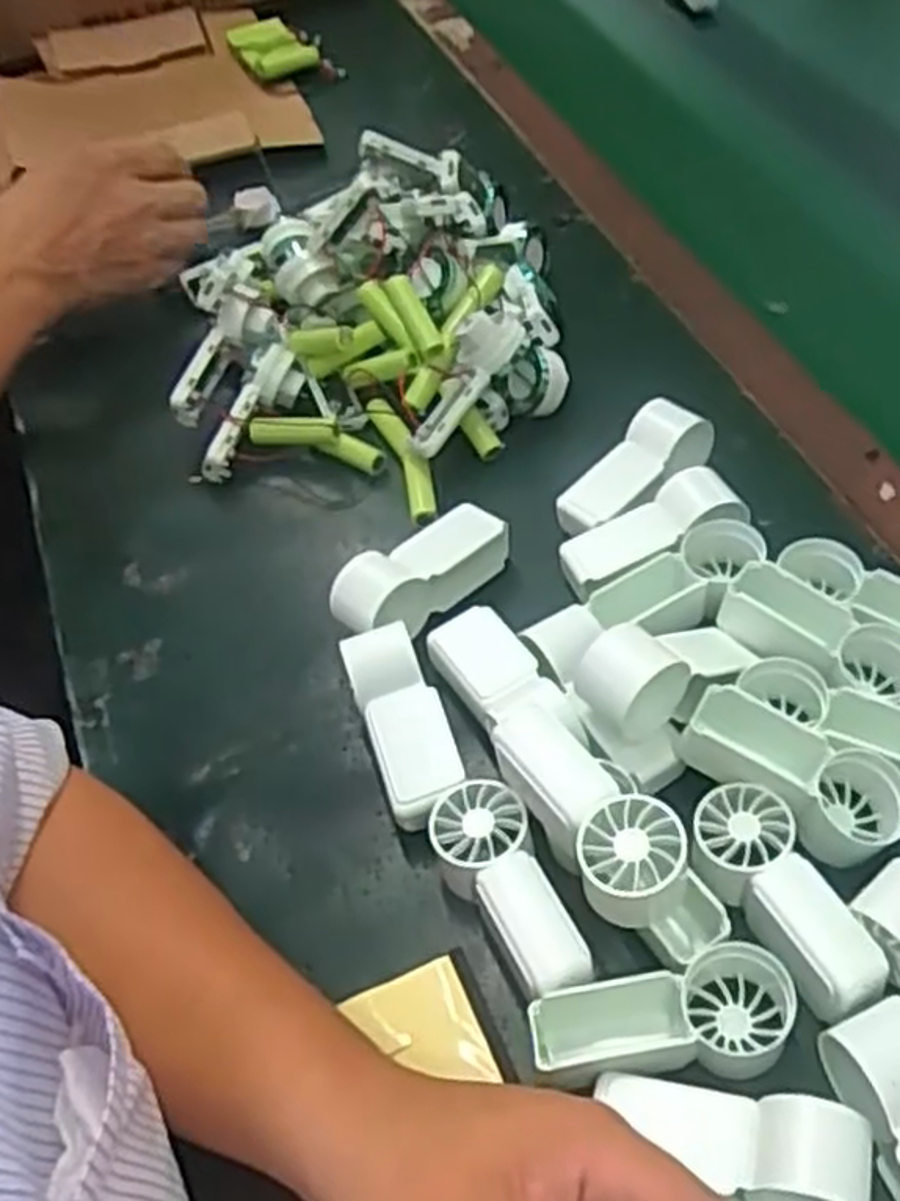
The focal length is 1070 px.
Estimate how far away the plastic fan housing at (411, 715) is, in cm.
46.8
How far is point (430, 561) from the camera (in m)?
0.51
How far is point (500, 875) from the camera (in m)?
0.40
